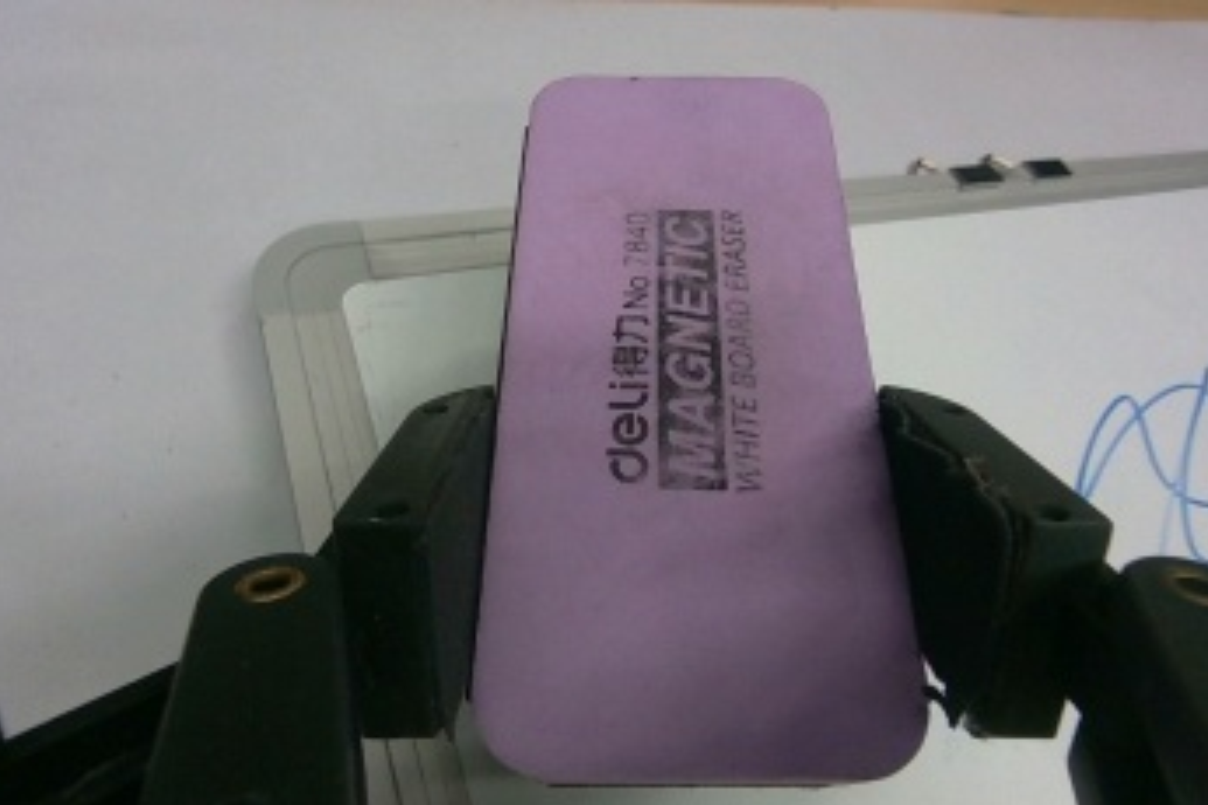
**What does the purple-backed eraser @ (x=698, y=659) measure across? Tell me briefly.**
Something like 47 mm.

